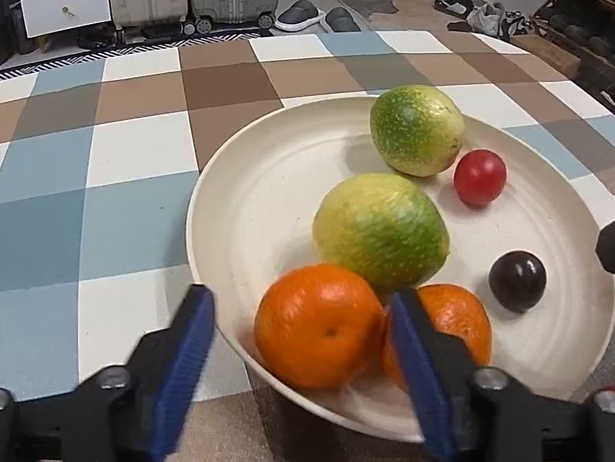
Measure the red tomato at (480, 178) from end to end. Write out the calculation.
Physical size ≈ 3.0 cm
Edges: (480, 149), (480, 206)
Size in pixels = 206 − 149 = 57 px
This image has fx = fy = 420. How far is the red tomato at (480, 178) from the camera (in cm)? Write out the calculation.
Depth = focal length × physical size / size in pixels = 420 × 3.0 / 57 = 22.1 cm
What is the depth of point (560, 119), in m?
0.31
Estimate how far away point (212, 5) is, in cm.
146.0
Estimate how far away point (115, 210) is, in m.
0.20
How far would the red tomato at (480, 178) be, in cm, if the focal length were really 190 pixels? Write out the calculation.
Depth = focal length × physical size / size in pixels = 190 × 3.0 / 57 = 10.0 cm
